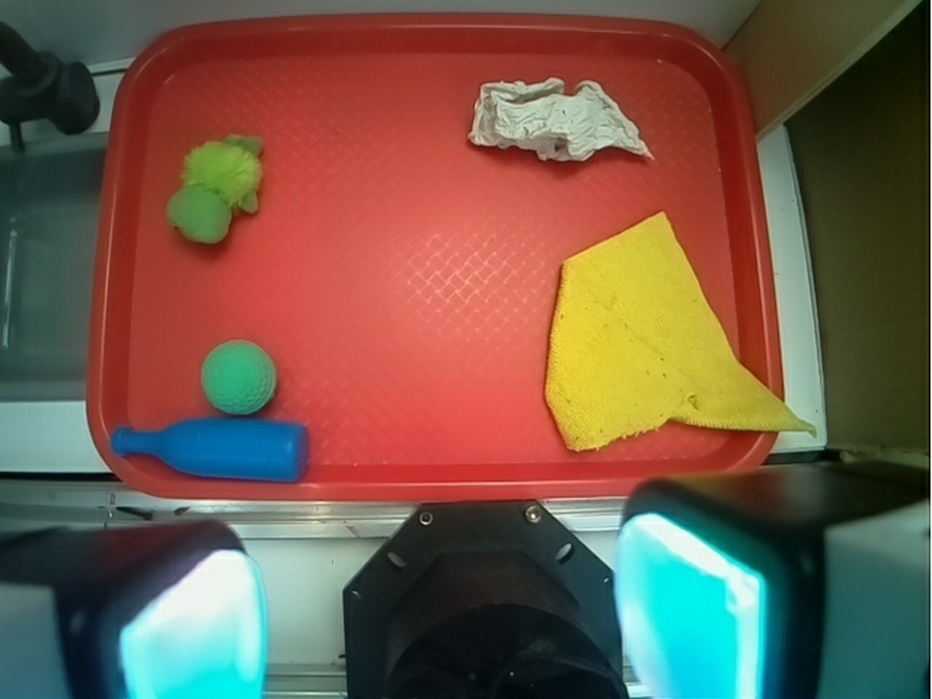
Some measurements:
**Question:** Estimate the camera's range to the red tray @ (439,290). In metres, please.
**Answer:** ~0.288 metres

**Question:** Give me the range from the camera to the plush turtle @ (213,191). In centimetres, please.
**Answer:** ~26.6 centimetres

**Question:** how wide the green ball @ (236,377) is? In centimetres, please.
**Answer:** ~3.9 centimetres

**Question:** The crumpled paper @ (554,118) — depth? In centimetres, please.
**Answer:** ~27.2 centimetres

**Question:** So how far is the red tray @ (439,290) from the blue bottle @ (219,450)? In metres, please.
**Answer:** ~0.151 metres

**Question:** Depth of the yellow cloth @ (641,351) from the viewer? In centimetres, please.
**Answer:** ~28.0 centimetres

